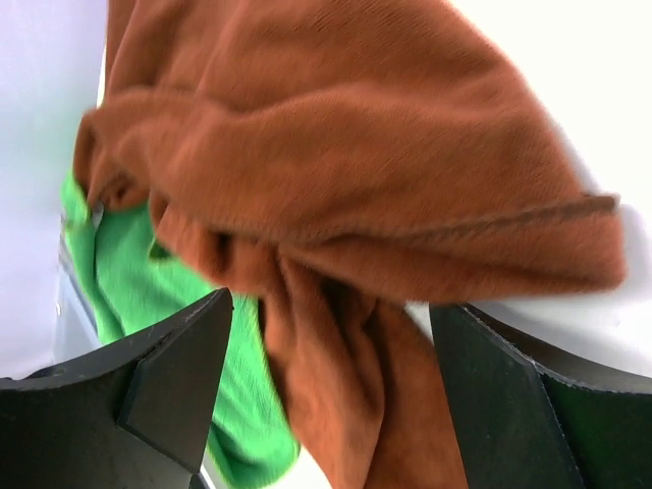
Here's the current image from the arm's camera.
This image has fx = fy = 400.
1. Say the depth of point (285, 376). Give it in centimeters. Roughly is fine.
19 cm.
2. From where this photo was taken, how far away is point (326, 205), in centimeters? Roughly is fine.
14 cm.
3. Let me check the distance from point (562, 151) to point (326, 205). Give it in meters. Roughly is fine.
0.07 m.
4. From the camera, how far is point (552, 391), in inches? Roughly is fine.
3 in.
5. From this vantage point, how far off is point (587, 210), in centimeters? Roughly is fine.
10 cm.
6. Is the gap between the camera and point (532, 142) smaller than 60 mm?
No.
